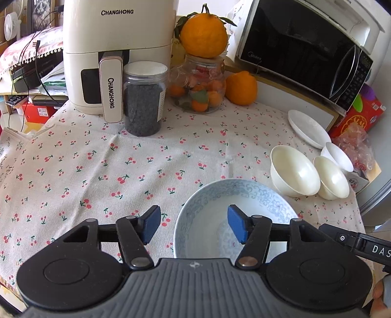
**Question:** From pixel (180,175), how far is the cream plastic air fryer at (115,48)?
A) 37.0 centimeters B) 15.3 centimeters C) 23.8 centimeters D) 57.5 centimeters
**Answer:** C) 23.8 centimeters

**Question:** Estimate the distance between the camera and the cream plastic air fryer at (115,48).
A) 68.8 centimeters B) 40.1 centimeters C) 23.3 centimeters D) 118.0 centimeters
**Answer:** C) 23.3 centimeters

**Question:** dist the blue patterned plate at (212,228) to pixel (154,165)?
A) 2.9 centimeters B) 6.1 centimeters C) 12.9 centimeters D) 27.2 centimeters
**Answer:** C) 12.9 centimeters

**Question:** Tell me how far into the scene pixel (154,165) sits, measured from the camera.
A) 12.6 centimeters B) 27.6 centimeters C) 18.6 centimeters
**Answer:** B) 27.6 centimeters

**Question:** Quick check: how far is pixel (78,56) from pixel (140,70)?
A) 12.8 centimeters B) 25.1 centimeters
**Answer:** A) 12.8 centimeters

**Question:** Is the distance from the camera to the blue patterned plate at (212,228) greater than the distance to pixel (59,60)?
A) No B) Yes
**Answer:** A) No

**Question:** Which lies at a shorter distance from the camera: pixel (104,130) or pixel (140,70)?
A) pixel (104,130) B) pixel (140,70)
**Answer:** B) pixel (140,70)

